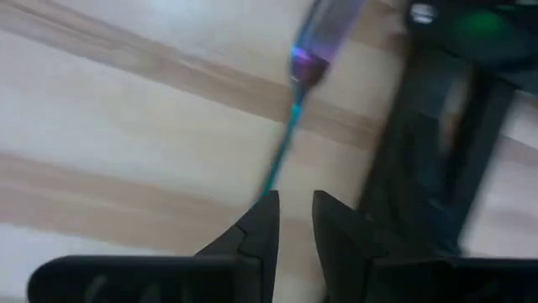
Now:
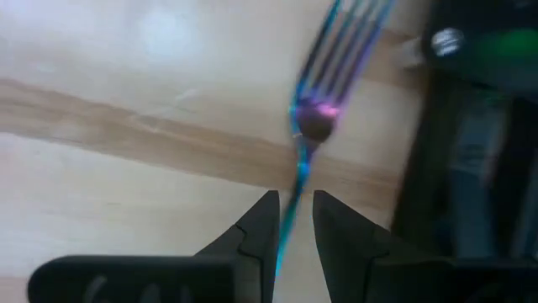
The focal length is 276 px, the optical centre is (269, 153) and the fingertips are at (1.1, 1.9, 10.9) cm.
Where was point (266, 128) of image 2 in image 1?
[272, 70]
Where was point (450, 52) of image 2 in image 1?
[423, 22]
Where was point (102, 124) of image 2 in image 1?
[156, 58]
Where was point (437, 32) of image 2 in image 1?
[415, 3]
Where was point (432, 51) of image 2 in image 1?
[408, 20]
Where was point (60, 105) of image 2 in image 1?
[122, 38]
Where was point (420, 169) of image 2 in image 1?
[396, 117]
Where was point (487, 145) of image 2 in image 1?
[446, 97]
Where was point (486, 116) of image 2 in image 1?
[448, 78]
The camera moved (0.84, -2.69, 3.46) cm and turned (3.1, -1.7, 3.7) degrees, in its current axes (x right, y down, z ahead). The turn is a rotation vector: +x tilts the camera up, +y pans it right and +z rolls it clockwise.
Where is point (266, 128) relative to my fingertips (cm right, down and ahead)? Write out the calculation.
In image 1: (272, 70)
Lens distortion: small
Corrected for the turn = (272, 70) rotated by (-3.1, 1.7, -3.7) degrees = (275, 86)
Shift in y = 86 - 128 = -42 px
Pixels from centre = 86 - 153 = -67 px
Depth = (focal length * move down - pixels from centre * move ahead) / shift = (276 * (-2.69) - (-67) * 3.46) / (-42) = (-742.44 - (-231.82)) / (-42) = -510.62 / (-42) = 12.2 cm
Right of the camera = (x - centre x) * depth / focal length = (266 - 269) * 12.2 / 276 = -0.1 cm
Down from the camera = (y - centre y) * depth / focal length = (128 - 153) * 12.2 / 276 = -1.1 cm
From the fingertips = (right, down, depth) - fingertips = (-0.1, -1.1, 12.2) - (1.1, 1.9, 10.9) = (-1.2, -3.0, 1.3) cm
Is that point where the fingertips would close? no
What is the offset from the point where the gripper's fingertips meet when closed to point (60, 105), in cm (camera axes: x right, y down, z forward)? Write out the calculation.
In image 1: (122, 38)
Lens distortion: small
Corrected for the turn = (122, 38) rotated by (-3.1, 1.7, -3.7) degrees = (129, 66)
Shift in x = 129 - 60 = 69 px
Pixels from centre = 129 - 269 = -140 px
Depth = (focal length * move right - pixels from centre * move ahead) / shift = (276 * 0.84 - (-140) * 3.46) / 69 = (231.84 - (-484.4)) / 69 = 716.24 / 69 = 10.4 cm
Right of the camera = (x - centre x) * depth / focal length = (60 - 269) * 10.4 / 276 = -7.9 cm
Down from the camera = (y - centre y) * depth / focal length = (105 - 153) * 10.4 / 276 = -1.8 cm
From the fingertips = (right, down, depth) - fingertips = (-7.9, -1.8, 10.4) - (1.1, 1.9, 10.9) = (-9.0, -3.7, -0.5) cm
Is that point where the fingertips would close? no
